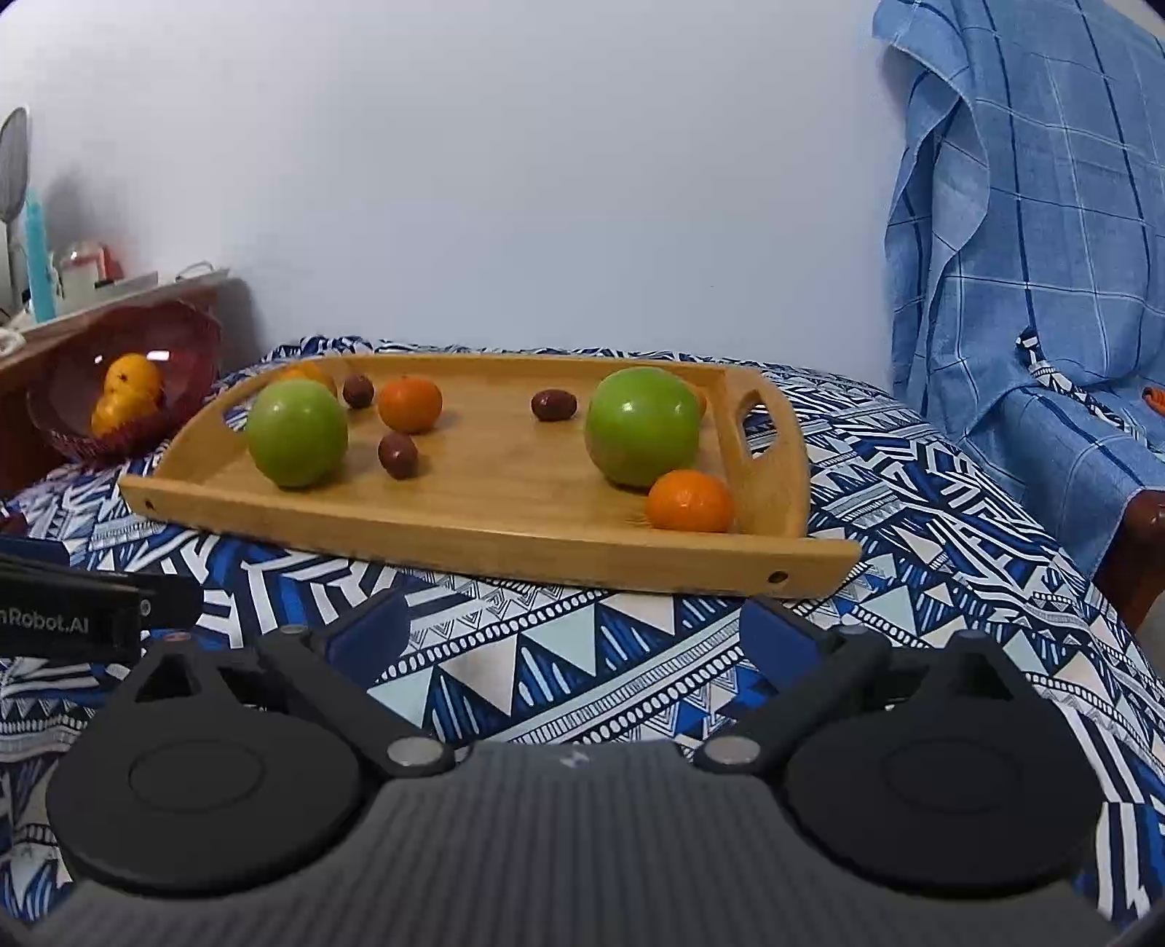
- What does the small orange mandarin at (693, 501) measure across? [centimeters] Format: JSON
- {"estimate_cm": 3.5}
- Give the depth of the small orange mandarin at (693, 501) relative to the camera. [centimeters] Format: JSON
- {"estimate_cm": 20.7}
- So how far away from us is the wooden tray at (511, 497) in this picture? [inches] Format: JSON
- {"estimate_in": 10.3}
